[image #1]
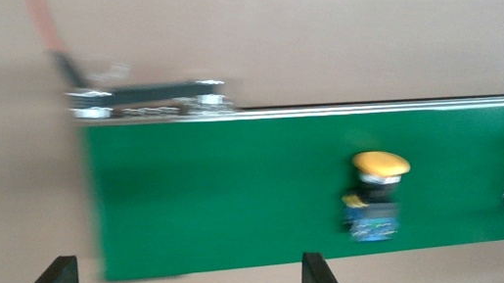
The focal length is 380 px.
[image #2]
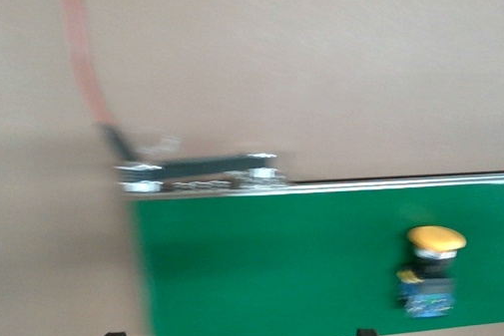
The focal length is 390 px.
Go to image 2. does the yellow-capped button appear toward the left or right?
right
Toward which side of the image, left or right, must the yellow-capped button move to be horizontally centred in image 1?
left
